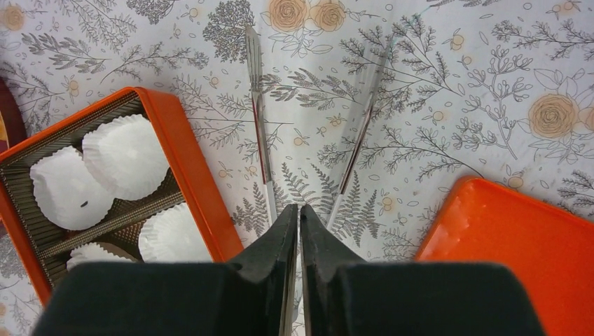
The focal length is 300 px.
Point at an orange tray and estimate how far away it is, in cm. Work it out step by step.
Pixel: (44, 241)
Endpoints: (15, 244), (205, 161)
Apparent size = √((205 − 15)² + (244 − 161)²) = 207 px
True size ≈ 21.4 cm
Depth = focal length × true size / apparent size = 300 × 21.4 / 207 = 31.0 cm
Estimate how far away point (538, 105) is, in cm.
26.8
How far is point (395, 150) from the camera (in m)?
0.293
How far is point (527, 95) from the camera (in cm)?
26.9
